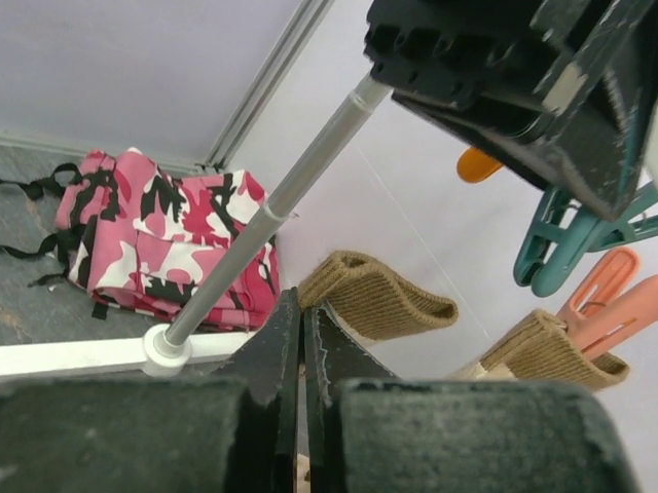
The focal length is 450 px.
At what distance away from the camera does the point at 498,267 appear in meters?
0.51

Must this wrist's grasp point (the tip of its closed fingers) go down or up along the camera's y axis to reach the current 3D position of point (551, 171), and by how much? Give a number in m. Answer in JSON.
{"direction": "up", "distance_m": 0.038}

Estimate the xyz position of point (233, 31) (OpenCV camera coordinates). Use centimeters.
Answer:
(-14.8, -33.4, 68.1)

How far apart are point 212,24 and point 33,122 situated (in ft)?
1.00

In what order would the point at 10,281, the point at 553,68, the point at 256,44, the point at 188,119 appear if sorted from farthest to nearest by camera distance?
1. the point at 188,119
2. the point at 256,44
3. the point at 10,281
4. the point at 553,68

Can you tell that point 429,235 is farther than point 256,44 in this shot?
No

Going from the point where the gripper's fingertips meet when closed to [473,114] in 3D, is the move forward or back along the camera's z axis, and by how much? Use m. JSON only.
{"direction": "back", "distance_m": 0.032}

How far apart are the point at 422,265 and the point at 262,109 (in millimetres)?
420

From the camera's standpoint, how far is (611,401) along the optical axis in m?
0.44

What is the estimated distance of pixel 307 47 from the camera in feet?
2.36

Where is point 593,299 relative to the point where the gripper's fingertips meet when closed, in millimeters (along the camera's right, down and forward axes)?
(114, 4, 32)

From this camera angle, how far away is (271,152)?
77.6cm

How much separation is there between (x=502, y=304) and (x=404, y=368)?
0.16 m

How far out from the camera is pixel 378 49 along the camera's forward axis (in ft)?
0.46

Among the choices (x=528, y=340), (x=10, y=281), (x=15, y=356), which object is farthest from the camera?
(x=10, y=281)

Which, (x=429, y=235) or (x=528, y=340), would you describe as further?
(x=429, y=235)

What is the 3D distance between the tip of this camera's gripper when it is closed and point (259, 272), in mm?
512

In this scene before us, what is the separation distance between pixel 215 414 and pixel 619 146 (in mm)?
153

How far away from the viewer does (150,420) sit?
0.03 m

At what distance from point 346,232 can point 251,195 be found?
18.6 centimetres

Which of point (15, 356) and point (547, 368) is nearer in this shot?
point (547, 368)

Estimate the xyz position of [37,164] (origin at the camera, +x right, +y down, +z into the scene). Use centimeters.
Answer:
(-39.0, -10.9, 57.2)

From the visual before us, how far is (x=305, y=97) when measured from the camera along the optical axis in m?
0.72

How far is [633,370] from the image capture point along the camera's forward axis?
0.43 metres

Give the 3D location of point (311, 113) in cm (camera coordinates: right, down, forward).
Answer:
(-3.0, -21.4, 71.4)

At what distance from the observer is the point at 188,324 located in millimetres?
457

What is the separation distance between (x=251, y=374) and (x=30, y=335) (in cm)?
46.4
